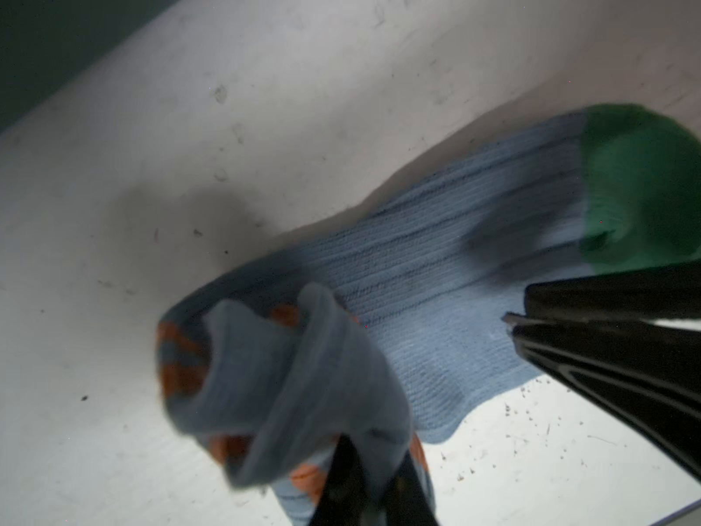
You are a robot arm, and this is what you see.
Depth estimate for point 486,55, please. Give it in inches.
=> Roughly 3.3 in.
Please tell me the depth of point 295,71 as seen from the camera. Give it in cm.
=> About 8.4 cm from the camera.
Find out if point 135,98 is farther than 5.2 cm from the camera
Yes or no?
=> yes
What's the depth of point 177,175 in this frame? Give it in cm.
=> About 9.3 cm from the camera.
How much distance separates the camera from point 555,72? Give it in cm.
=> Somewhere near 8.6 cm.
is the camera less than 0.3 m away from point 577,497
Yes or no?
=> yes
